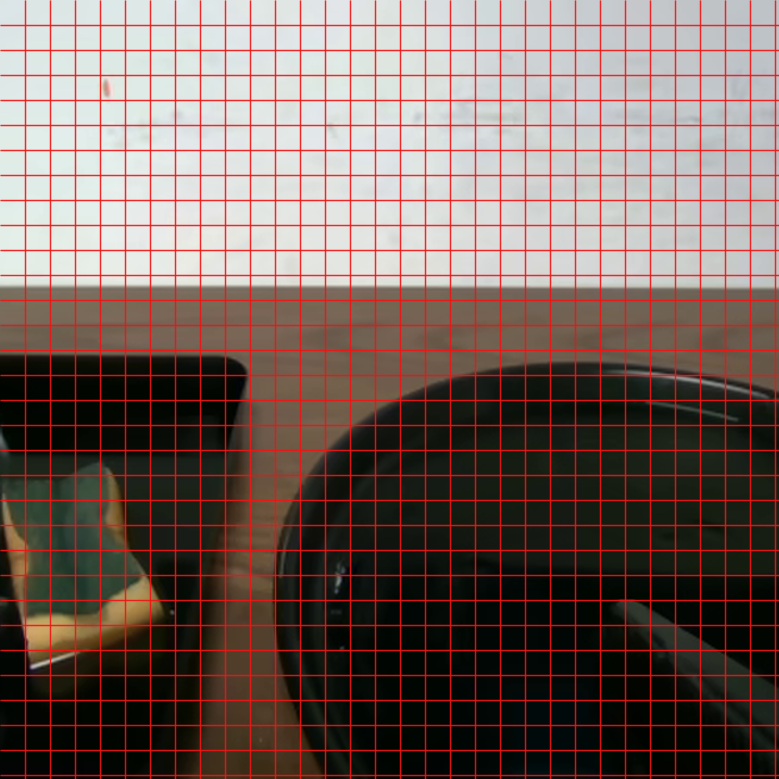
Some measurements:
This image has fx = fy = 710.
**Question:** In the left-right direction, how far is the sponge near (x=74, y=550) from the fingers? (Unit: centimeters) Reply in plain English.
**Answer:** 10.0 cm to the left to line up with the sponge near (x=74, y=550).

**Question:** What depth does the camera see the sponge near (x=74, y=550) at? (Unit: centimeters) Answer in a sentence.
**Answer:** I'd say 29.8 cm.

